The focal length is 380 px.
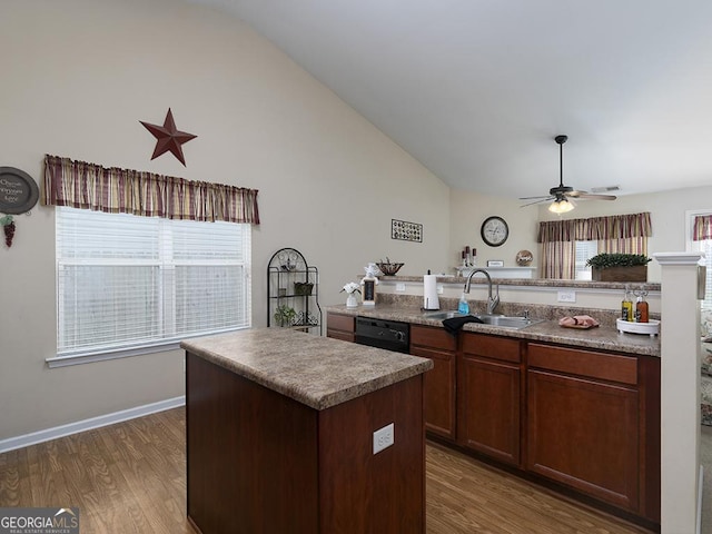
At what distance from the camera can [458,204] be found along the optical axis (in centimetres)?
676

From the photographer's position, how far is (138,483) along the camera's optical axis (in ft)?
7.48

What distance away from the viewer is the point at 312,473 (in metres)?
1.13

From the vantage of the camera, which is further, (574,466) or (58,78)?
(58,78)

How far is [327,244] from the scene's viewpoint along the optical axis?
15.6ft

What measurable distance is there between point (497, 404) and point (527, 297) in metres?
0.84

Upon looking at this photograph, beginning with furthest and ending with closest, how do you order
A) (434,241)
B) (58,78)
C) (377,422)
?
1. (434,241)
2. (58,78)
3. (377,422)

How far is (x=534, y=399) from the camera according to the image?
7.04 feet

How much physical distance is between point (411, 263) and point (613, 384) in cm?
416

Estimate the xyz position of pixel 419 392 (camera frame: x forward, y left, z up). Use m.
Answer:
(1.44, -0.24, -0.48)

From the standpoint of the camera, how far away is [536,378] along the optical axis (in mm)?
2131

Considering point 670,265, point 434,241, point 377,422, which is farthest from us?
point 434,241

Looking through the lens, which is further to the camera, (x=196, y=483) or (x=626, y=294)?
(x=626, y=294)

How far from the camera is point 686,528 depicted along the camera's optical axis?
5.54 feet

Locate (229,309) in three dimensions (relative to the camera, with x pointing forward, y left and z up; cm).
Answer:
(393, 132, -45)

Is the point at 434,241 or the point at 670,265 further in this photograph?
the point at 434,241

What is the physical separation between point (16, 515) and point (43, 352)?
1282mm

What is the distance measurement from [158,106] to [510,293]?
3.41m

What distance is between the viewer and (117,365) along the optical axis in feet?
10.6

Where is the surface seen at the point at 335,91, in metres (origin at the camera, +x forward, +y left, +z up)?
(4.86, 0.27, 2.26)

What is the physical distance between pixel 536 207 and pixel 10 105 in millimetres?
7583

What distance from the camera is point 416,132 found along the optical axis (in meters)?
5.21

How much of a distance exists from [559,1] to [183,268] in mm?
3758
